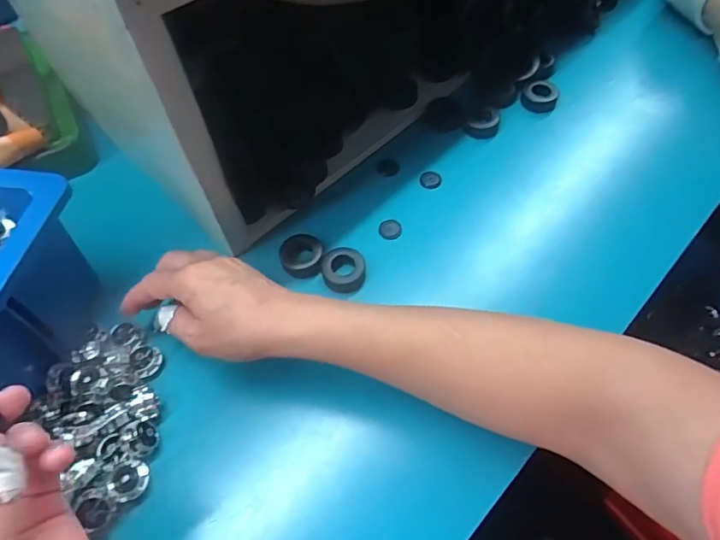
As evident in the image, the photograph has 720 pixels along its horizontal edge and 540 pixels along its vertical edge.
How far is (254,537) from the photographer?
0.344 metres

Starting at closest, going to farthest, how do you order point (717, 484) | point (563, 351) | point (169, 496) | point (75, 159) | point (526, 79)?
point (717, 484) → point (563, 351) → point (169, 496) → point (75, 159) → point (526, 79)

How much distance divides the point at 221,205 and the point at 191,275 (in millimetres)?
77

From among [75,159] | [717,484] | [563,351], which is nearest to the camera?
[717,484]

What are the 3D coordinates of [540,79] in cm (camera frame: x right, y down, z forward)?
(20.6, -21.8, 55.6)

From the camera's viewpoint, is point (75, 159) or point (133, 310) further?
point (75, 159)

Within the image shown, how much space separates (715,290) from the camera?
68.4 cm

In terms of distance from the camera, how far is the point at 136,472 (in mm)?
326

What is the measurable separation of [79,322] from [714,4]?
848mm

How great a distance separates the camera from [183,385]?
1.227 ft

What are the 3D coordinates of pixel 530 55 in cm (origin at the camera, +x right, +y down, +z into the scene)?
(20.4, -25.7, 58.3)

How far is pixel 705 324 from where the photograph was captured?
2.143 feet

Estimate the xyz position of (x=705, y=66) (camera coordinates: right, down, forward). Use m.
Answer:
(0.449, -0.266, 0.636)

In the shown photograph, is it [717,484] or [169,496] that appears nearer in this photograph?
[717,484]

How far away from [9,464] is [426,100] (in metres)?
0.492

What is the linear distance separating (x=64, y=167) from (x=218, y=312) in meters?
0.300

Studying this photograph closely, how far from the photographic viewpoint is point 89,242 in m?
0.506

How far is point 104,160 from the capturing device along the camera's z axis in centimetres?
52.0

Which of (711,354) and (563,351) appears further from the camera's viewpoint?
(711,354)

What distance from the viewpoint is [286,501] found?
35.3cm

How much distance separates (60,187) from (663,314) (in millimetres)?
696

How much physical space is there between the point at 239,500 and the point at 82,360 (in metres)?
0.158

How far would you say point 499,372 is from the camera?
28.7 centimetres
